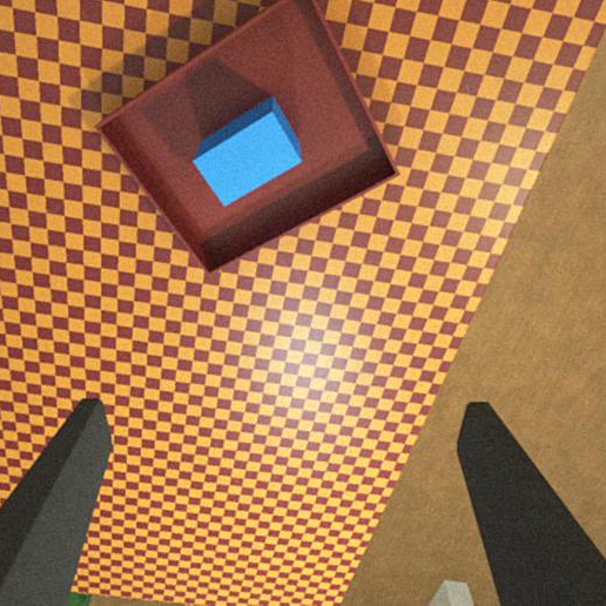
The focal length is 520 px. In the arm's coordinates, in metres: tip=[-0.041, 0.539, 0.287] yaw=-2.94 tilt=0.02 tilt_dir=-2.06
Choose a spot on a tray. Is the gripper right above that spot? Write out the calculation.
Tray: pixel (230, 91)
Where the gripper would land: (279, 134)
Error right in the image ≈ -0.038 m
Error up in the image ≈ 0.019 m
Image right, in the arm's axes = (cos(yaw), sin(yaw)) = (cos(-2.94), sin(-2.94)) = (-0.980, -0.200)
Image up, in the arm's axes = (-sin(yaw), cos(yaw)) = (0.200, -0.980)
Move = error right · image right + error up · image up = -0.038 · (-0.980, -0.200) + 0.019 · (0.200, -0.980) = (0.041, -0.011) m
Target = tip + move = (-0.041, 0.539) + (0.041, -0.011) = (0.000, 0.528) m
Length of the move = √(0.041² + (-0.011)²) = 0.042 m
Lined up (within 0.02 m)? 0.042 ≥ 0.02, so no
